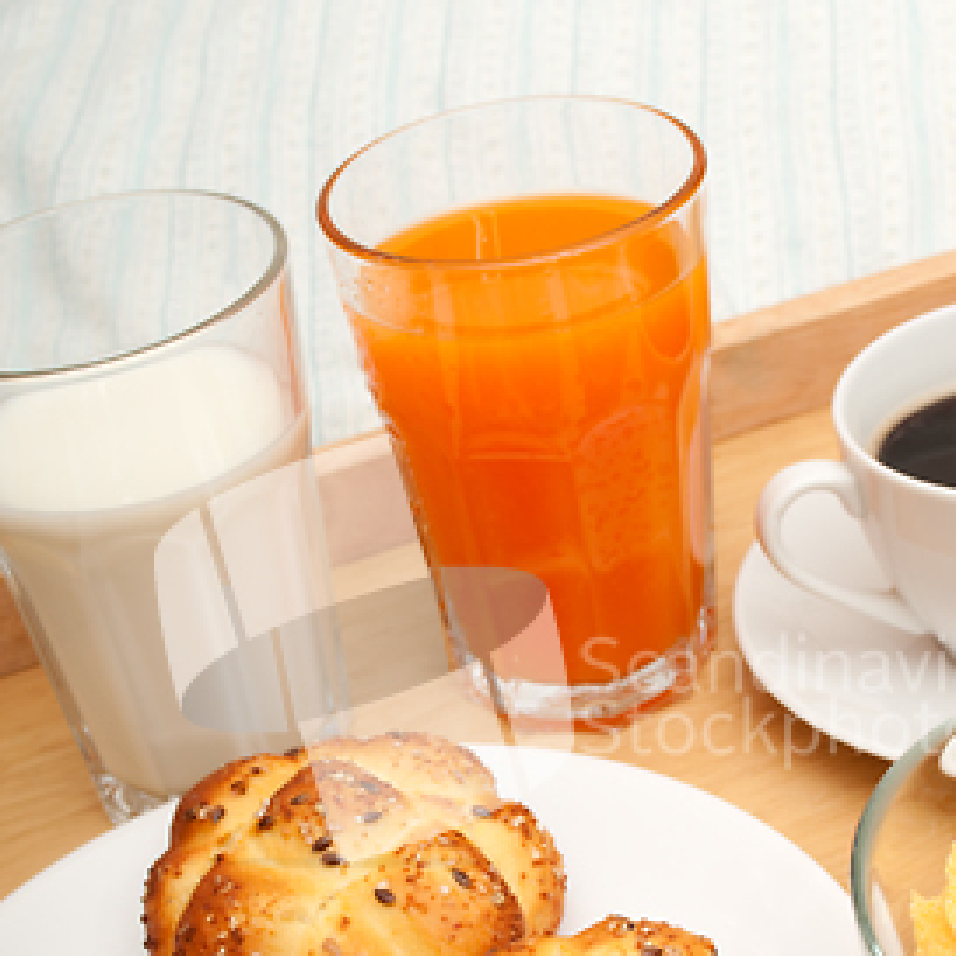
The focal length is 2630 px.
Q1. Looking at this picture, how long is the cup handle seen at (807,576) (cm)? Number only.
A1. 4.3

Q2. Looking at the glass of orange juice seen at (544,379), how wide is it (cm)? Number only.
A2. 7.1

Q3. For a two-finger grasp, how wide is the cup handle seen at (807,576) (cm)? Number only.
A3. 2.1

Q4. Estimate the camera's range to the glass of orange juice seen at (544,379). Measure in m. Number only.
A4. 0.544

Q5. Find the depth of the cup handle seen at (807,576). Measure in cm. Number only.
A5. 57.2

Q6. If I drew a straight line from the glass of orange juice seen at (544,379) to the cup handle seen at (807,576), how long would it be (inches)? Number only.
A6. 3.0

